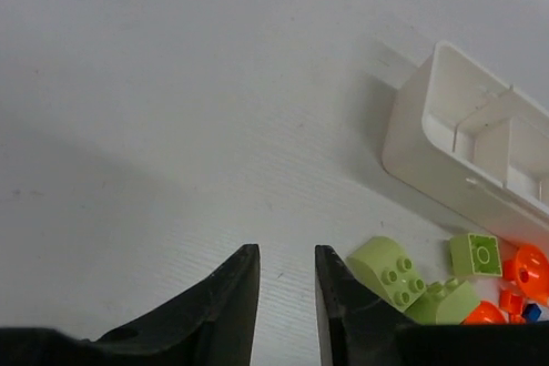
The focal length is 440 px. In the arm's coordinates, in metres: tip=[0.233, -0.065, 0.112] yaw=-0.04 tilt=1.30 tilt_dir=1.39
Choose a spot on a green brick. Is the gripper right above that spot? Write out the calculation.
Green brick: at (474, 251)
Going straight down, the gripper lands at: (208, 302)
Gap right in the image ≈ 0.193 m
Gap up in the image ≈ 0.049 m
Image right, in the arm's axes = (cos(yaw), sin(yaw)) = (cos(-0.04), sin(-0.04)) = (0.999, -0.040)
Image up, in the arm's axes = (-sin(yaw), cos(yaw)) = (0.040, 0.999)
Move = gap right × image right + gap up × image up = 0.193 × (0.999, -0.040) + 0.049 × (0.040, 0.999) = (0.195, 0.041) m
Target = tip + move = (0.233, -0.065) + (0.195, 0.041) = (0.428, -0.024) m
Length of the move = √(0.195² + 0.041²) = 0.199 m
Lined up (within 0.02 m)? 0.199 ≥ 0.02, so no
